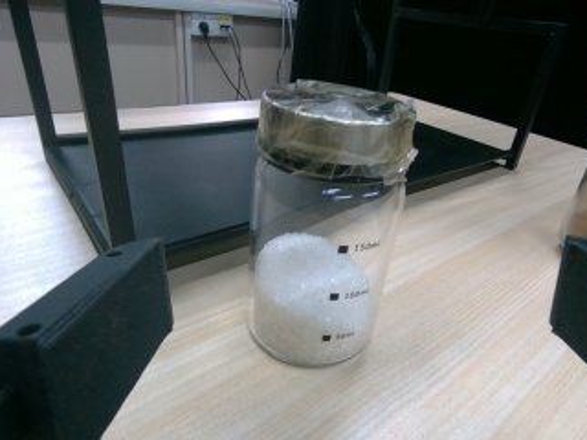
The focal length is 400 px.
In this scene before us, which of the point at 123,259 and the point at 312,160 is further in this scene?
the point at 312,160

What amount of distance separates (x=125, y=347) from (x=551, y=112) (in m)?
1.239

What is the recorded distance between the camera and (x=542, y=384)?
185 millimetres

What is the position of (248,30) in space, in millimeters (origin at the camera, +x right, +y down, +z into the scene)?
(-190, -819, 1740)

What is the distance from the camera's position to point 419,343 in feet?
0.669

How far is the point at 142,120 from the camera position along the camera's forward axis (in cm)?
51.7

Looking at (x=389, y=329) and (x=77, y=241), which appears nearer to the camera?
(x=389, y=329)

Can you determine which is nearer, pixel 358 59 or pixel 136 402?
pixel 136 402

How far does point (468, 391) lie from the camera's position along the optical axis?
0.590 ft

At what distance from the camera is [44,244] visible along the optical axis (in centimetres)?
26.2

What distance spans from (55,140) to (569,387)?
0.414 meters

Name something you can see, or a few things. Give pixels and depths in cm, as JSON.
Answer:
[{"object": "jar", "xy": [329, 228], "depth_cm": 15.3}]

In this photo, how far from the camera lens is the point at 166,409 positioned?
16.5 centimetres

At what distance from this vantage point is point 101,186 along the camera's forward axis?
179 mm

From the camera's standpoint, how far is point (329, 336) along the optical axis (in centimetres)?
17.6

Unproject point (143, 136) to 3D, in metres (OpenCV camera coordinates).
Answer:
(-0.153, -0.086, 0.426)

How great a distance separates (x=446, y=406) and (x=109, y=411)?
0.498 feet

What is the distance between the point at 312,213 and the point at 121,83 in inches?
63.85
